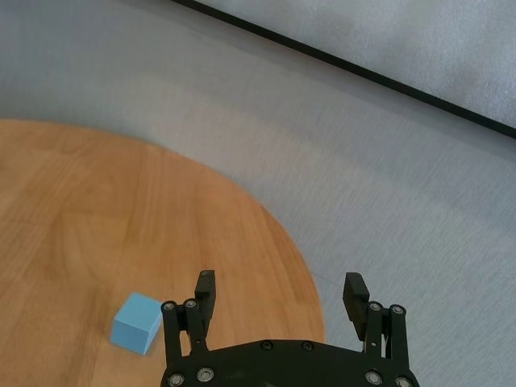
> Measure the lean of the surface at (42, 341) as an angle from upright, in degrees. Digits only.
90
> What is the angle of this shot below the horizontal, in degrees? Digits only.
27
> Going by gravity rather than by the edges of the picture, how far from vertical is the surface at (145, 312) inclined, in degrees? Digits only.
90
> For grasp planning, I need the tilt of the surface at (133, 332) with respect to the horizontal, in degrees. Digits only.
89
